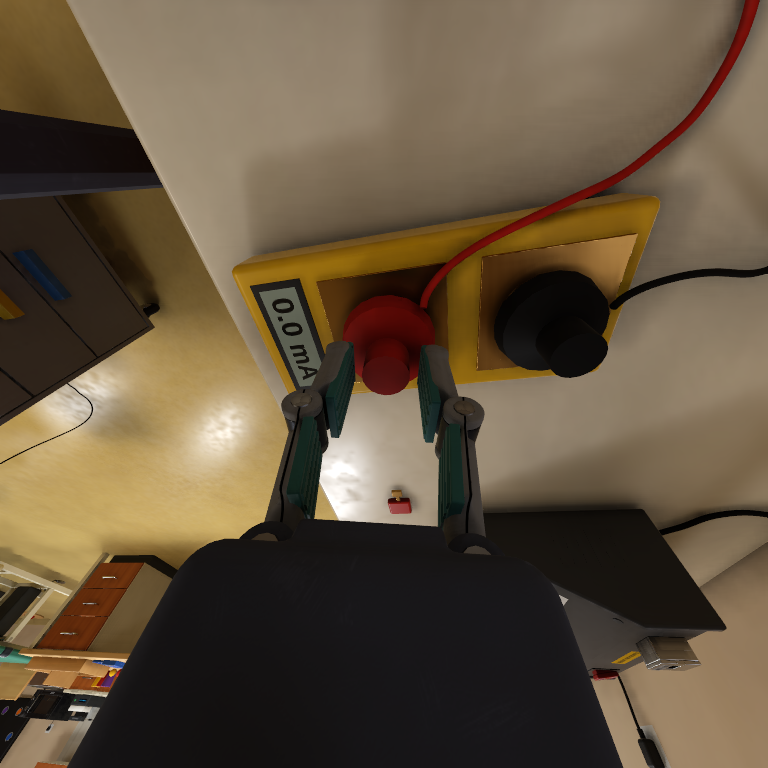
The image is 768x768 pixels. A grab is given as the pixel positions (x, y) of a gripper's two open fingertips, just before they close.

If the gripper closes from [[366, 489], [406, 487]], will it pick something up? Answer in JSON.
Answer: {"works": false, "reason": "slips"}

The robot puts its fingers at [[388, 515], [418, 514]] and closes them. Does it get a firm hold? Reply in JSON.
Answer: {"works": false, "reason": "misses"}

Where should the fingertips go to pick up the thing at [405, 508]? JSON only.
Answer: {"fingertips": [[380, 499], [419, 498]]}

